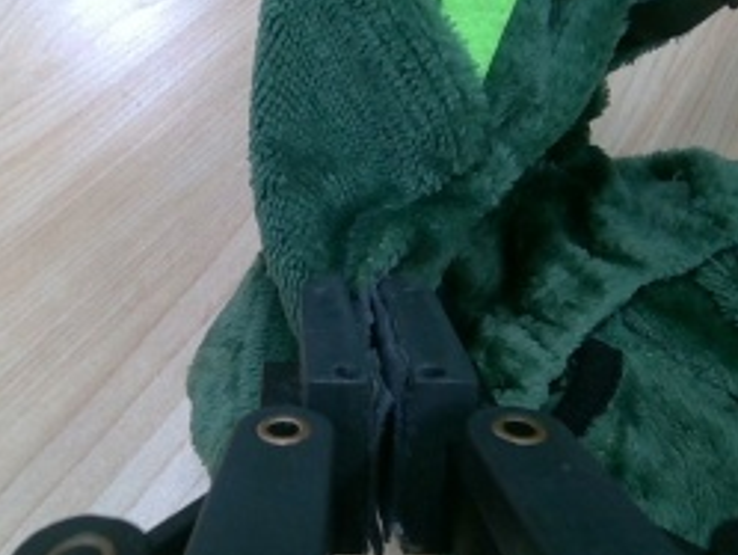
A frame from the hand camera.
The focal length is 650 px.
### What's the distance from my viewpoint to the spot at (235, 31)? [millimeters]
around 244mm

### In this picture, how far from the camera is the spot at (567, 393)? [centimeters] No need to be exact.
around 16cm

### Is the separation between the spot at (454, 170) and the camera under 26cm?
yep

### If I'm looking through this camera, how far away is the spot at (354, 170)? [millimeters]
around 101mm

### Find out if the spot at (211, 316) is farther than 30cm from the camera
nope

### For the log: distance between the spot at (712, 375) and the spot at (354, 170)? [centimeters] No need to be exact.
around 11cm

